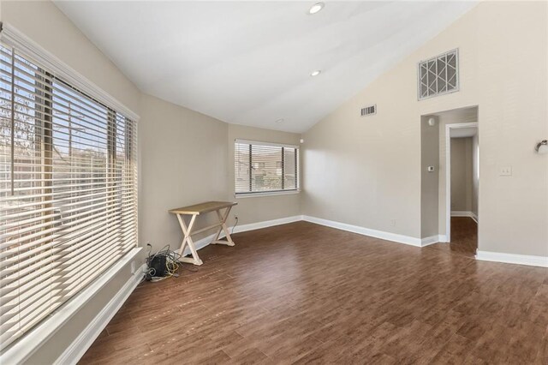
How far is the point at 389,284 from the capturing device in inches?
113

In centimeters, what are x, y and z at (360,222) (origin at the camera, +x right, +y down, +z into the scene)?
(180, 83, 519)

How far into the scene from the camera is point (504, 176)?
345 centimetres

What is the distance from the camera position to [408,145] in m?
4.34

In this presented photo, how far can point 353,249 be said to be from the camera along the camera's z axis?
4156 millimetres

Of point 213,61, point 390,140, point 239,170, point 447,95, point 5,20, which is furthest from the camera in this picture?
point 239,170

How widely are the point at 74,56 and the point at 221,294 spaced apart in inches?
96.3

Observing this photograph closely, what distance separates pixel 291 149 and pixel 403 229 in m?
3.24

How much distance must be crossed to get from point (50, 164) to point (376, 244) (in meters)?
4.49

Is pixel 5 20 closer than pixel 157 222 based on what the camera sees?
Yes

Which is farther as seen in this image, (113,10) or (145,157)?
(145,157)

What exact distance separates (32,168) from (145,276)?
197 centimetres

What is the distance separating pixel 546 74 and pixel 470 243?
2731 mm

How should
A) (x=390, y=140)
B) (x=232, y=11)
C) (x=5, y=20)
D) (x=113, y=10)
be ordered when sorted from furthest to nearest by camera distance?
(x=390, y=140) → (x=232, y=11) → (x=113, y=10) → (x=5, y=20)

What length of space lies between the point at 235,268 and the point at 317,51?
10.4 ft

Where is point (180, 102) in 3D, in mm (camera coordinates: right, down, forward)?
(-1400, -1195, 3699)

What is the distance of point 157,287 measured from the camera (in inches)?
111

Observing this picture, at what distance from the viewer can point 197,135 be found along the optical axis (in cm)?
418

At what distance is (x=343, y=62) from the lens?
3938 millimetres

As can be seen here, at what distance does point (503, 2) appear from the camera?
3318 mm

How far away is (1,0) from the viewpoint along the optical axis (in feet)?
3.86

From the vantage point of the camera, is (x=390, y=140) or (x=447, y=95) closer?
(x=447, y=95)

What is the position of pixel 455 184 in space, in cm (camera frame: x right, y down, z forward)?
(526, 6, 716)
